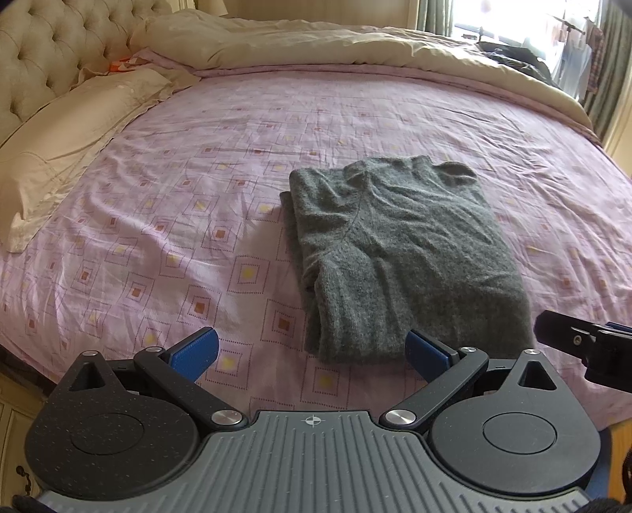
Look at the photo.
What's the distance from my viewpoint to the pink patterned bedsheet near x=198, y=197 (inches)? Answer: 13.3 inches
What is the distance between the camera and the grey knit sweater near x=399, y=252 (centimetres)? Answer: 23.4 centimetres
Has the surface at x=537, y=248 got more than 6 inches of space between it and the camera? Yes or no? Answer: yes
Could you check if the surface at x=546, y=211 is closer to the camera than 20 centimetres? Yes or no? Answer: no
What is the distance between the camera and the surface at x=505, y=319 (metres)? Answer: 0.192 metres
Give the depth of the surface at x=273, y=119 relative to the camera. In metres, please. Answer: 0.476 metres
